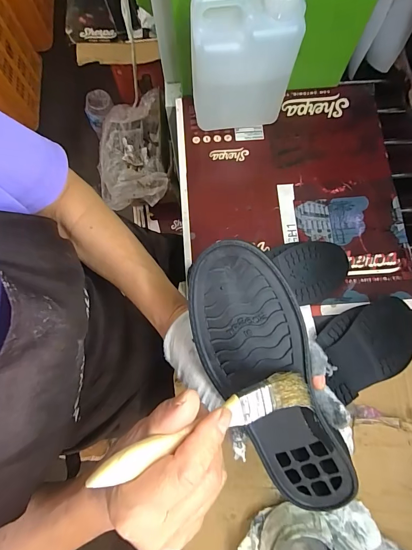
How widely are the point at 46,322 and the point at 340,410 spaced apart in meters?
0.21

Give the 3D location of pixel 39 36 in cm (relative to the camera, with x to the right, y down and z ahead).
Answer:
(-75.4, -107.9, 148.4)

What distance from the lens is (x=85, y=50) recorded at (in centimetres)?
104.8

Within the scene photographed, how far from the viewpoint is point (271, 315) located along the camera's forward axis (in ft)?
0.76

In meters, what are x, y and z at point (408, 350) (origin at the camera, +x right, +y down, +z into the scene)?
(0.246, 0.092, 0.400)

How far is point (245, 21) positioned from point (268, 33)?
30 millimetres

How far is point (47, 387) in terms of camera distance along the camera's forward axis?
0.22 m

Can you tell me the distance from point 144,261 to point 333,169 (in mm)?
352

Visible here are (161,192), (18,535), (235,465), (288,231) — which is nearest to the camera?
(18,535)

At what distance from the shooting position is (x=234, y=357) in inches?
9.65

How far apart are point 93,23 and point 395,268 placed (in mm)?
1195

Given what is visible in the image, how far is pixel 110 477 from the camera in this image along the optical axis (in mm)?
183

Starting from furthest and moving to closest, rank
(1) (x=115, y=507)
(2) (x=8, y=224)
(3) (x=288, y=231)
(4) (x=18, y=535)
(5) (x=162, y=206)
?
(5) (x=162, y=206) > (3) (x=288, y=231) > (4) (x=18, y=535) > (2) (x=8, y=224) > (1) (x=115, y=507)

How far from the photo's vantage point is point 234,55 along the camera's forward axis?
0.39m

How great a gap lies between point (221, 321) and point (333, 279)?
27.2cm

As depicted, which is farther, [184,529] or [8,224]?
[8,224]

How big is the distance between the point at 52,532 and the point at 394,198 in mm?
568

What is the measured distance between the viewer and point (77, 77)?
1730 mm

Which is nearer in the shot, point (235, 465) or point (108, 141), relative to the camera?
point (235, 465)

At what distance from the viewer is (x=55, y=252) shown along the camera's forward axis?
0.27 m

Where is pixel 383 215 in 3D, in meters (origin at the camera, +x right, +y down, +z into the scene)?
(0.267, -0.089, 0.495)

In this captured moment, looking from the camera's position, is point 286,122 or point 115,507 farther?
point 286,122

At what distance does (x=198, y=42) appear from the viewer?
15.16 inches
